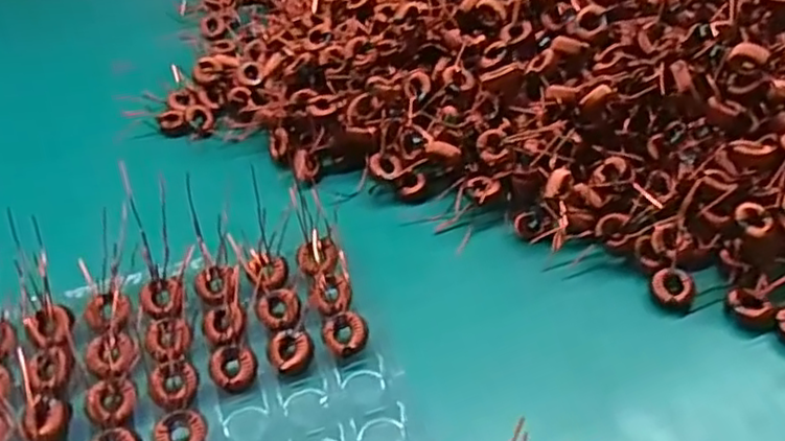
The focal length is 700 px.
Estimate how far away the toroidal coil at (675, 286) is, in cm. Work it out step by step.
Edges: (649, 289), (695, 289)
Physical size ≈ 3.0 cm
Size in pixels = 695 − 649 = 46 px
Depth = focal length × physical size / size in pixels = 700 × 3.0 / 46 = 45.7 cm
